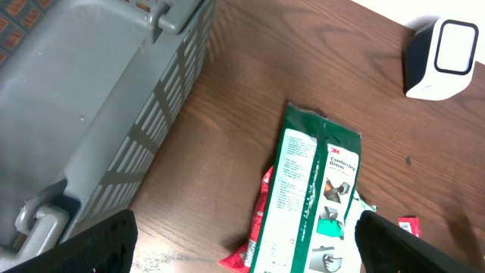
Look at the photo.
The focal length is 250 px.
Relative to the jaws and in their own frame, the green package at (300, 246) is 3.0 in right, 8.1 in down and 6.3 in forward.
